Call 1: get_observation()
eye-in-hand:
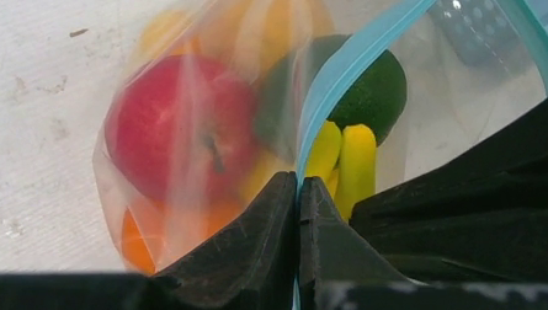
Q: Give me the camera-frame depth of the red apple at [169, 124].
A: 25.1 cm
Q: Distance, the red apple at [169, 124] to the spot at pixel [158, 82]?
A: 2.2 cm
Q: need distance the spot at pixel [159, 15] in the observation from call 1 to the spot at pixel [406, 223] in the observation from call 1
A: 28.7 cm
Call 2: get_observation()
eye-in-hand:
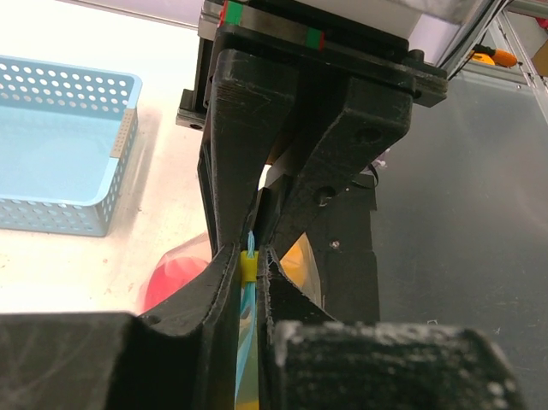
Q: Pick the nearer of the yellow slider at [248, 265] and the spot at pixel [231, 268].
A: the spot at pixel [231, 268]
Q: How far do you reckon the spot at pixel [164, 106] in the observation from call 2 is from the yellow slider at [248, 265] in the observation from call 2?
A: 49.2 cm
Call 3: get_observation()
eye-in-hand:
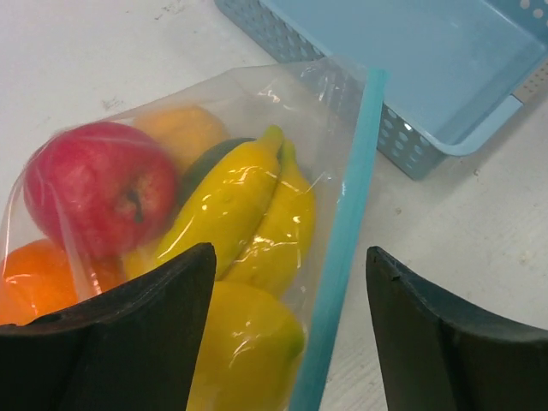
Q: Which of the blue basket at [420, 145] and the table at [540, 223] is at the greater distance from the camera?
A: the table
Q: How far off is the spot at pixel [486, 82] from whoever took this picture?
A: 32.9 cm
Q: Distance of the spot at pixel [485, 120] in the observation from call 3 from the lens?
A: 23.3 cm
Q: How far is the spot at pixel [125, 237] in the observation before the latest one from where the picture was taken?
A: 43.9 cm
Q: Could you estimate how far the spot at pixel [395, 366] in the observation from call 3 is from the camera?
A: 9.7 cm
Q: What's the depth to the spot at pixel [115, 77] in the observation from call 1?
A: 37.4 cm
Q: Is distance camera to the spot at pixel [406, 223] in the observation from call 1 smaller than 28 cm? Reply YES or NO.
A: YES
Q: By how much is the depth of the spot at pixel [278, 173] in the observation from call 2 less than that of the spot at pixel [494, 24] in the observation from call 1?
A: 25.1 cm
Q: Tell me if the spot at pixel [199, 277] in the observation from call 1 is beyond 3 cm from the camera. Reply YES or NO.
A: YES
